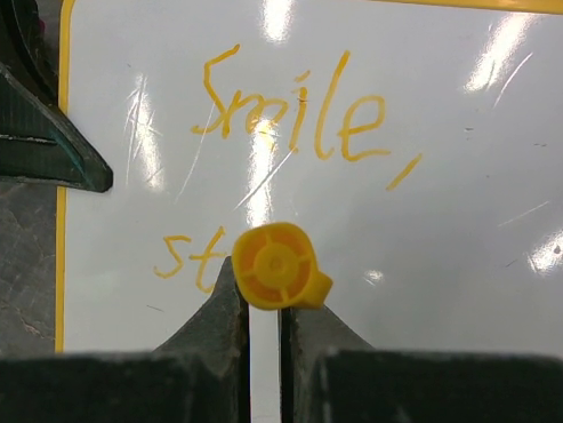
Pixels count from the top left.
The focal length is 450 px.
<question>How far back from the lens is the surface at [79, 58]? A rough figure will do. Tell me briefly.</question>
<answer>Depth: 23 centimetres.</answer>
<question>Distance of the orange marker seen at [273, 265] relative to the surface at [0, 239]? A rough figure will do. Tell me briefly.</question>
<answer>Roughly 39 centimetres.</answer>
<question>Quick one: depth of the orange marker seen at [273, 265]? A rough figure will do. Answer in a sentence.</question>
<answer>It's roughly 9 centimetres from the lens.</answer>
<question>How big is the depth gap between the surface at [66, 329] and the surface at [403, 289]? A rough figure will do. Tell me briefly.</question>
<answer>Approximately 7 centimetres.</answer>
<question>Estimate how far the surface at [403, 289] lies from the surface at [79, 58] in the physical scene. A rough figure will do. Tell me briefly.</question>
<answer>Approximately 20 centimetres.</answer>
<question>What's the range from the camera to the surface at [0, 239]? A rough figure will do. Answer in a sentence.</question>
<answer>That's 39 centimetres.</answer>
